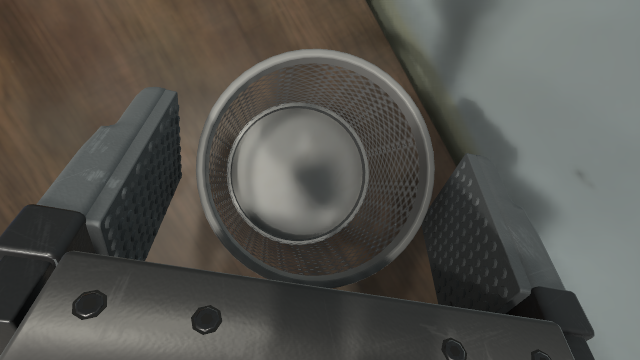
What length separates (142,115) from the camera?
0.099m

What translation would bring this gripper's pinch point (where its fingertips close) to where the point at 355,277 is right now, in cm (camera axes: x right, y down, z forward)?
(1.3, 3.9, -0.5)

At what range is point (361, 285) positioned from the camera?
0.227 metres

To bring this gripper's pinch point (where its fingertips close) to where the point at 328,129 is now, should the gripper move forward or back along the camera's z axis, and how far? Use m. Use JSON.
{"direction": "forward", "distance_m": 0.090}

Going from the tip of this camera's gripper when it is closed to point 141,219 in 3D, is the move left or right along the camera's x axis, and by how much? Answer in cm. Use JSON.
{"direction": "left", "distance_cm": 4.7}

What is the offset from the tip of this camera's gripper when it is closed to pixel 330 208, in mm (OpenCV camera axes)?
(7, 22, 90)

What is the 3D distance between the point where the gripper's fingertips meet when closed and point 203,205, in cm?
4.1

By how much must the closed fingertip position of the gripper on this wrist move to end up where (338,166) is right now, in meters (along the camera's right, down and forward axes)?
(0.012, -0.003, 0.090)

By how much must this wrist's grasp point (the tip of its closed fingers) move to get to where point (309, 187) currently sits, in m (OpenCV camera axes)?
(-0.005, 0.010, 0.088)

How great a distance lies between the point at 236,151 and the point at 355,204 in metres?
0.077

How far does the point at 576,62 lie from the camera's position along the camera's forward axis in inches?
5.19

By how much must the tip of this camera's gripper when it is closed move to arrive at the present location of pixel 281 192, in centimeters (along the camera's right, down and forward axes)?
(-2.2, 1.3, 8.6)

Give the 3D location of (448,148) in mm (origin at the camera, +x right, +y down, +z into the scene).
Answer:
(88, -22, 251)

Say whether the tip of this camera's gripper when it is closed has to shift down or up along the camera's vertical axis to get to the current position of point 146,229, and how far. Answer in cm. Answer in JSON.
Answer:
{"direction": "down", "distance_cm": 2.0}

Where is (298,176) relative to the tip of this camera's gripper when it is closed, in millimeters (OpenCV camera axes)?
(-12, 3, 87)

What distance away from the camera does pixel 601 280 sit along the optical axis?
0.597 ft

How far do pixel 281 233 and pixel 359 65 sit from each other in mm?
121

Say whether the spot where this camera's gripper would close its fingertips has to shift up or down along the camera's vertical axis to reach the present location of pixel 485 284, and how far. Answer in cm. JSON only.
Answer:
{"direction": "down", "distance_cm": 3.4}

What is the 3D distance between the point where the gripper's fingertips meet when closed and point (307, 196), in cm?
8.9
